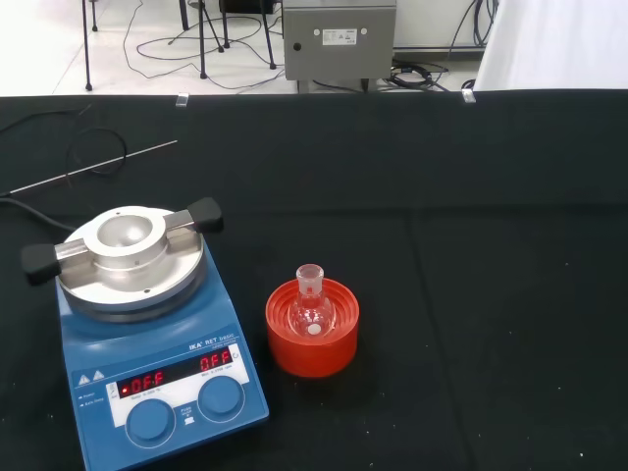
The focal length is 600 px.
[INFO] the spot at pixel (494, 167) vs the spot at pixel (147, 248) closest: the spot at pixel (147, 248)
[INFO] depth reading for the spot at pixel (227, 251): 0.739 m
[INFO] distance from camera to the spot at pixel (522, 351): 0.627 m
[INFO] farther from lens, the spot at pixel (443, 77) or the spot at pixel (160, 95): the spot at pixel (443, 77)
